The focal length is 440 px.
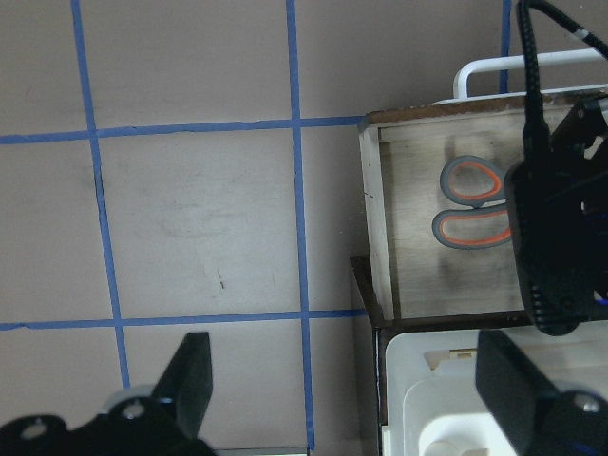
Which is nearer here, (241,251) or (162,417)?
(162,417)

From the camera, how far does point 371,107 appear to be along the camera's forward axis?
513mm

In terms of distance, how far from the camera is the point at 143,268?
55.1 centimetres

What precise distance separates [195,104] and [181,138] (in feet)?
0.136

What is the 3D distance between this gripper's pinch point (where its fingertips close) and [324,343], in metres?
0.425

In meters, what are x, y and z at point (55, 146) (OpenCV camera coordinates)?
(-0.302, -0.094, 0.523)

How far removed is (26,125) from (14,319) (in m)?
0.246

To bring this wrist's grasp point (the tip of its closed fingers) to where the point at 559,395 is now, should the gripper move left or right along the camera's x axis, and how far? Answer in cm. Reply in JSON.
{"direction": "right", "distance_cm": 4.6}

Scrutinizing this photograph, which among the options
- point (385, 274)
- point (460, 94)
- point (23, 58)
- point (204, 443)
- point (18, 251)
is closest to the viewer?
point (204, 443)

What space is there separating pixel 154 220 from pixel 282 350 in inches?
8.98

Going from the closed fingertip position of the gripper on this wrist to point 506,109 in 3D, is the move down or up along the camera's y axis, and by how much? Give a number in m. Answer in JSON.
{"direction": "up", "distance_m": 0.127}

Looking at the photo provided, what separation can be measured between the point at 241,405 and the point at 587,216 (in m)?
0.489

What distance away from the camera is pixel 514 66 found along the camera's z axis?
360 millimetres

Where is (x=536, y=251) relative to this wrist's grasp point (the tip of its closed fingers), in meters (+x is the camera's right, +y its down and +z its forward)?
(0.108, -0.025, 0.078)

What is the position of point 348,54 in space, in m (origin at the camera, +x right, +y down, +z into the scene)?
(0.041, -0.194, 0.501)

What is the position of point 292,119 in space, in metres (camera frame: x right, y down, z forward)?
(-0.023, -0.124, 0.515)

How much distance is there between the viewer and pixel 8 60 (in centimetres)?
50.4

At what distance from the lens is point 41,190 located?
20.97 inches

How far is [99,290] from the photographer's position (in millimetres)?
557

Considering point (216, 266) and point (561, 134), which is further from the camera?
point (216, 266)

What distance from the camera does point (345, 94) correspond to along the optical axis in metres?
0.510

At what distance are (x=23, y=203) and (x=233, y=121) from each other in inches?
10.85

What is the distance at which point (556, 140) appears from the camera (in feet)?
0.976

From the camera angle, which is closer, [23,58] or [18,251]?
[23,58]

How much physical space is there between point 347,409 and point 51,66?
553 mm

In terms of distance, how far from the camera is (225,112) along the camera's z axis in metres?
0.514

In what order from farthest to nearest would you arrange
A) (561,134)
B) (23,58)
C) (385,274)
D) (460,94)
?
1. (23,58)
2. (385,274)
3. (460,94)
4. (561,134)
